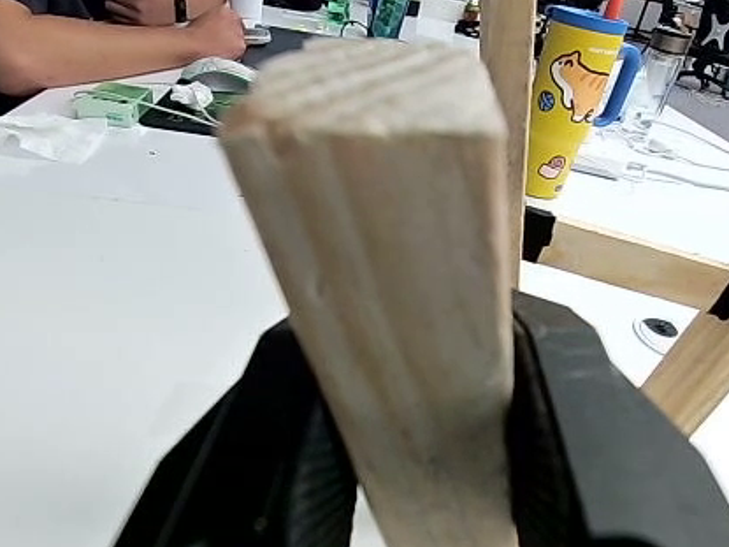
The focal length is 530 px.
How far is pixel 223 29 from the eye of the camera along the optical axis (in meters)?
0.88

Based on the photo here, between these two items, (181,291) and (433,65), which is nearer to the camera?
(433,65)

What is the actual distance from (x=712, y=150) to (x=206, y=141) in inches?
34.40

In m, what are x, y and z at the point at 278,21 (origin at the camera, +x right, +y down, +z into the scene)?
(-0.188, -0.561, 1.215)

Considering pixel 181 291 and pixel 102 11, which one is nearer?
pixel 181 291

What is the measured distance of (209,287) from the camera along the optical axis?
403 mm

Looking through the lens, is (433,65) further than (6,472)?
No

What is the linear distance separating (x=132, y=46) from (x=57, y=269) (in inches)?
18.61

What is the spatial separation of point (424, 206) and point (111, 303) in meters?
0.37

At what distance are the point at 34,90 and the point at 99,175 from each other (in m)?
0.25

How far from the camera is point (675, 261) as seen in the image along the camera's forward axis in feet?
0.66

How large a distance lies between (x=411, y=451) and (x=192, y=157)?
0.57 m

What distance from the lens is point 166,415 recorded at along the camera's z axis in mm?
303

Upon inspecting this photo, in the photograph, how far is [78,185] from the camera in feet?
1.65

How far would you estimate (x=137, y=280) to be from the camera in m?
0.40

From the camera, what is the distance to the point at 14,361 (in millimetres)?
324

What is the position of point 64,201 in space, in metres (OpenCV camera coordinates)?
(-0.250, -0.061, 0.479)

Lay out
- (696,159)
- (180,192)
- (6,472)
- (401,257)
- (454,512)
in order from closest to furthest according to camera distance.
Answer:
(401,257)
(454,512)
(6,472)
(180,192)
(696,159)

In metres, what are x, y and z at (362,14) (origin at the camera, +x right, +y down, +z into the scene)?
(-0.002, -0.668, 1.383)

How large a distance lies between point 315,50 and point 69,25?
78.4 centimetres

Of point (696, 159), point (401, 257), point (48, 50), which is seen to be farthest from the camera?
point (696, 159)

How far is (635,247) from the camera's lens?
0.677ft

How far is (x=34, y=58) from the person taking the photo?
66.6 centimetres
